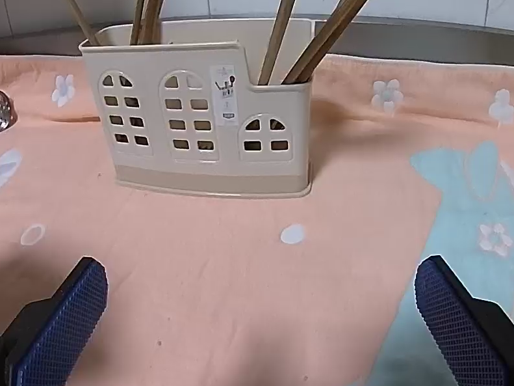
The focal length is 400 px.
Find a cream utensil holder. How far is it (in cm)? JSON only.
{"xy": [185, 117], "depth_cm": 32.2}
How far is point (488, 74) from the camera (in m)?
0.399
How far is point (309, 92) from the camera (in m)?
0.307
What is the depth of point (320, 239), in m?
0.309
